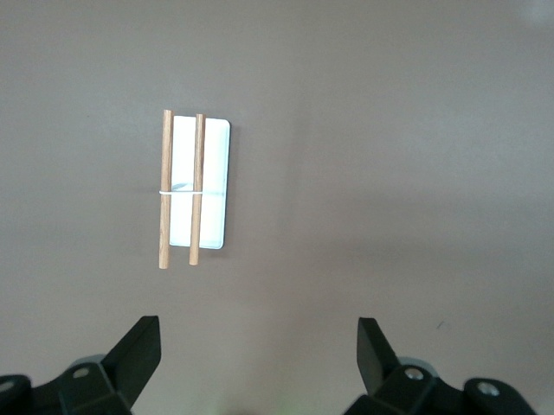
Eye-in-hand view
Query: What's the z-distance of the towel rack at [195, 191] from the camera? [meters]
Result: approx. 0.530 m
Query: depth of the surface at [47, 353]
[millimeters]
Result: approx. 685 mm
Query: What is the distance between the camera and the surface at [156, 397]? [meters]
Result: approx. 0.701 m
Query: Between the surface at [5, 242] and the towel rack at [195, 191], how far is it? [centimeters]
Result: approx. 42.7 cm
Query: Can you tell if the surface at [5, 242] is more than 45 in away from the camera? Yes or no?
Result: no
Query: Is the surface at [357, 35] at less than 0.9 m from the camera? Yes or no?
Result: yes
